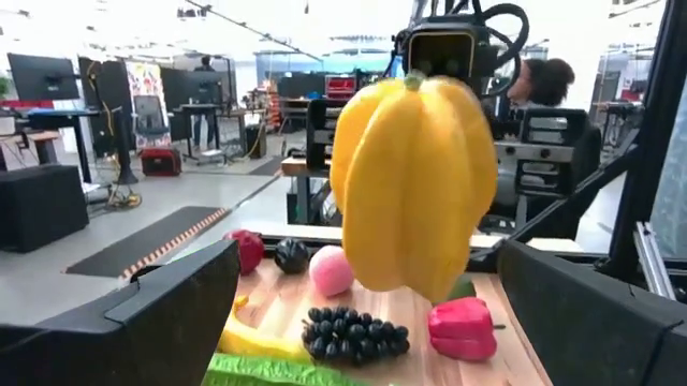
What's the camera's distance to the fruit seen at <413, 183>? -> About 0.4 ft from the camera.
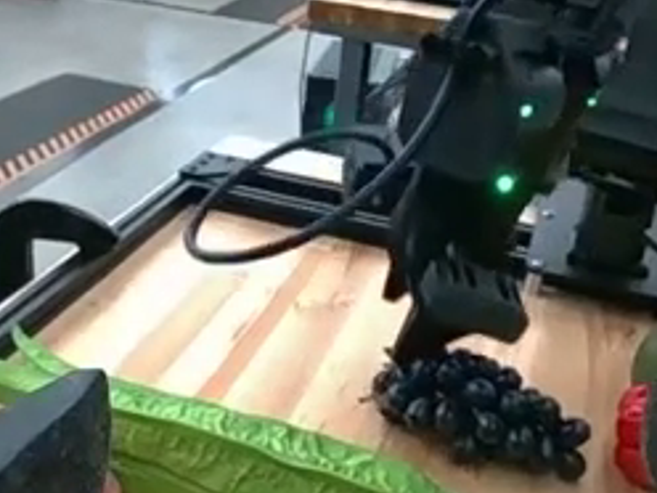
What's the camera's distance to the point at <472, 364>? -> About 1.7 ft from the camera.
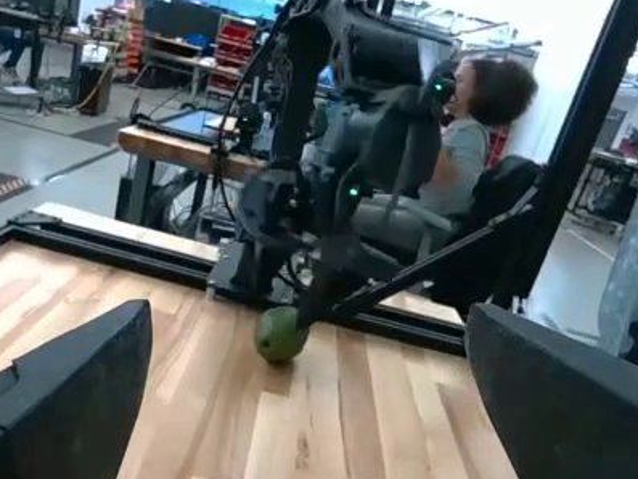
What's the camera's distance to the point at <111, 190>? -> About 11.4 ft from the camera.
